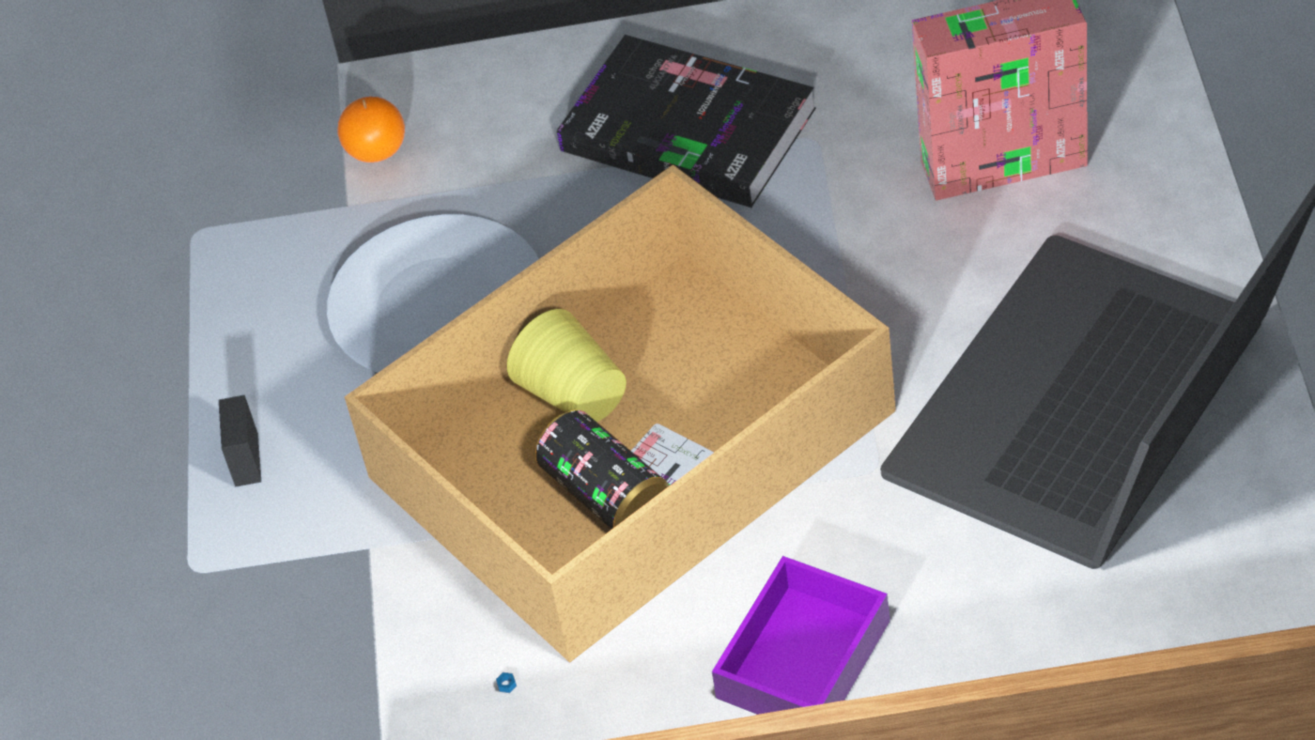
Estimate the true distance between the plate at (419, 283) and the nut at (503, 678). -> 0.49 m or so.
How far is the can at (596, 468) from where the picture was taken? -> Estimated at 2.69 m.
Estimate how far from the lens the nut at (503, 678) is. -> That's 2.62 m.
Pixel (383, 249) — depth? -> Looks like 2.97 m.
